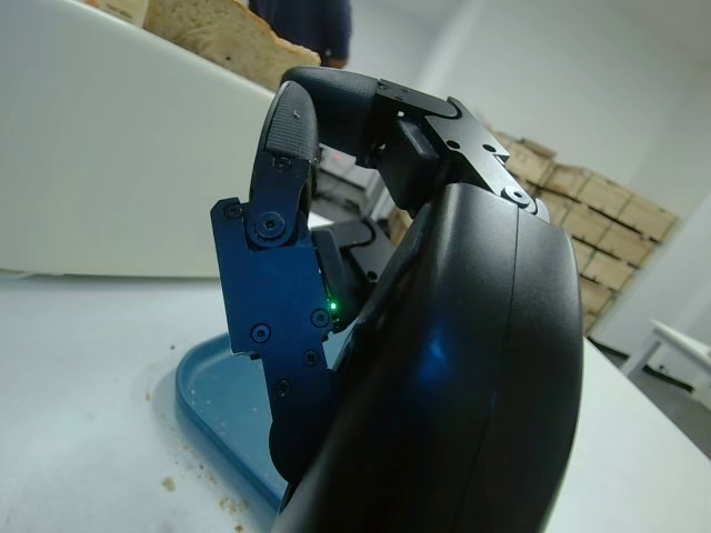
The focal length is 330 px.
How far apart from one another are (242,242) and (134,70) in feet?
0.58

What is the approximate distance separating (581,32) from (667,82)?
709 mm

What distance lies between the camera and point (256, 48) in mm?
253

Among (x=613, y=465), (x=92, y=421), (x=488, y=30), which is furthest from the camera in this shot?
(x=488, y=30)

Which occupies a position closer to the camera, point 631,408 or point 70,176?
point 70,176

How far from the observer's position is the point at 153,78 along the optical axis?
191 millimetres

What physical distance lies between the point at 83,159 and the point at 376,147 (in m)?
0.18

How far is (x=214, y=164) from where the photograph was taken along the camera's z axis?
0.781 ft

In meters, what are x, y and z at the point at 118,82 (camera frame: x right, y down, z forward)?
(-0.125, -0.098, 0.181)

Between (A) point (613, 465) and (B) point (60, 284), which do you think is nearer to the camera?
(B) point (60, 284)

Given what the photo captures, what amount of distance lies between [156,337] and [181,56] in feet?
0.55

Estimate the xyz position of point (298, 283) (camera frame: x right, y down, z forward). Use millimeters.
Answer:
(-10, 5, 72)

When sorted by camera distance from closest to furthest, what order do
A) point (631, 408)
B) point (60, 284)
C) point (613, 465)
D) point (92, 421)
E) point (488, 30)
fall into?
point (92, 421), point (60, 284), point (613, 465), point (631, 408), point (488, 30)

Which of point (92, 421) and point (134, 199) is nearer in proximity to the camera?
point (92, 421)

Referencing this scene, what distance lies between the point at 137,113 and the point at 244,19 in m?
0.11

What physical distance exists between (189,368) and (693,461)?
60.7 centimetres

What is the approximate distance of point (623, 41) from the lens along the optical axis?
2233 mm

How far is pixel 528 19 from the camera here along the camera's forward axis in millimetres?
2277

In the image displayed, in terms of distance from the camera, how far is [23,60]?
153mm

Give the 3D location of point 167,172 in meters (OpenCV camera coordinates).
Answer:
(-0.118, -0.059, 0.220)

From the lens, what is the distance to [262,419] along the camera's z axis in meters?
0.18

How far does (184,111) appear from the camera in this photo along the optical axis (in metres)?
0.21

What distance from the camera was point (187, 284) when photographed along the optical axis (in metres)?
0.27
